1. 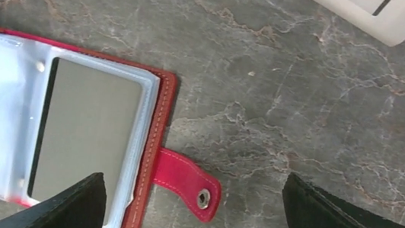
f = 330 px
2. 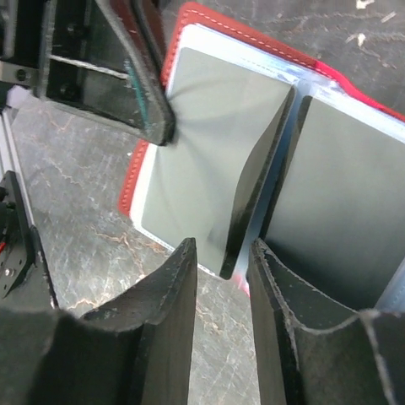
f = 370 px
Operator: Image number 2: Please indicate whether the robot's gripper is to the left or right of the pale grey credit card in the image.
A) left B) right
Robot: A)
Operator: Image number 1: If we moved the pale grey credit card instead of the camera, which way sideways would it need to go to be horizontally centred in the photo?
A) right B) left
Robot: A)
